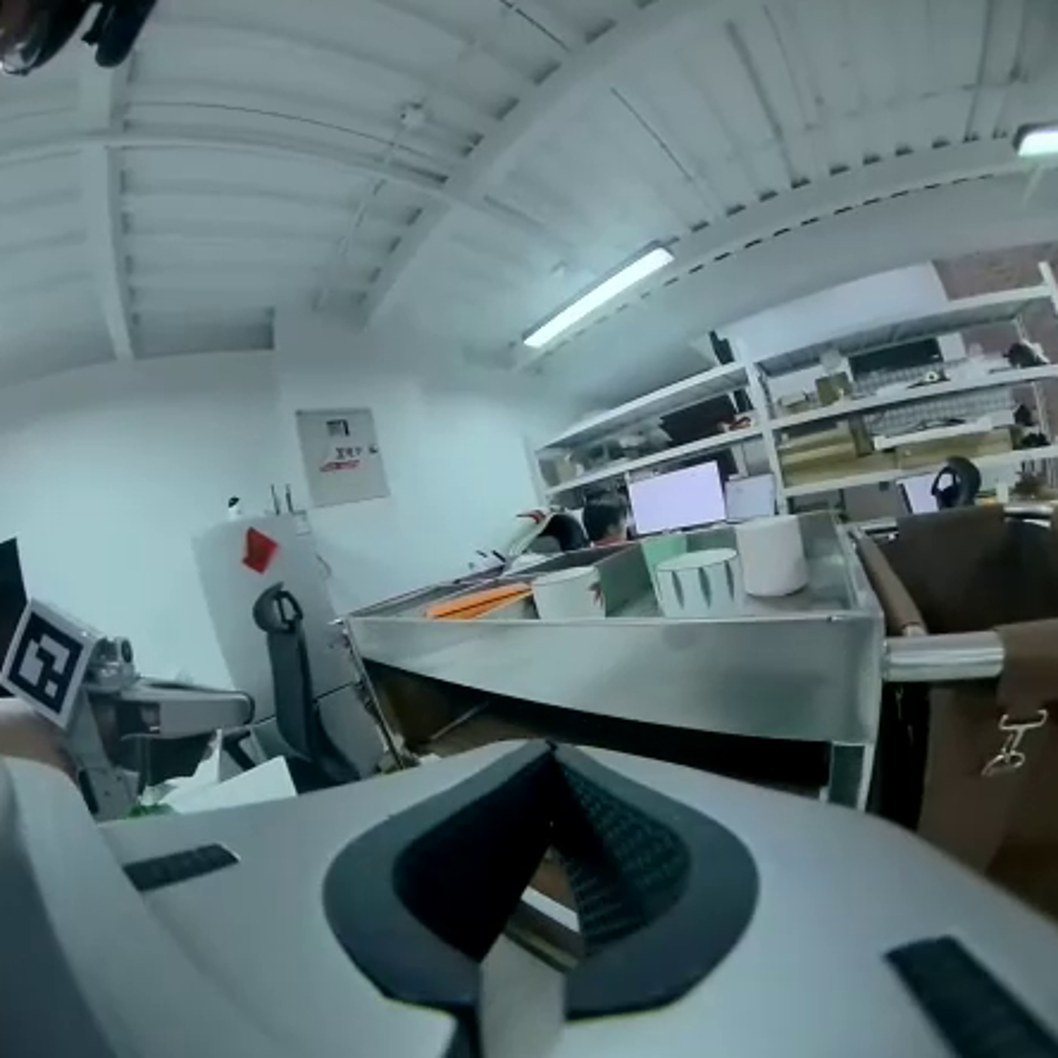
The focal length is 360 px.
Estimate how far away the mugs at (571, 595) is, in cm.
38.1
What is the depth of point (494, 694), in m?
0.850
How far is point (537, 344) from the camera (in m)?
2.329
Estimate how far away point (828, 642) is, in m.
0.156
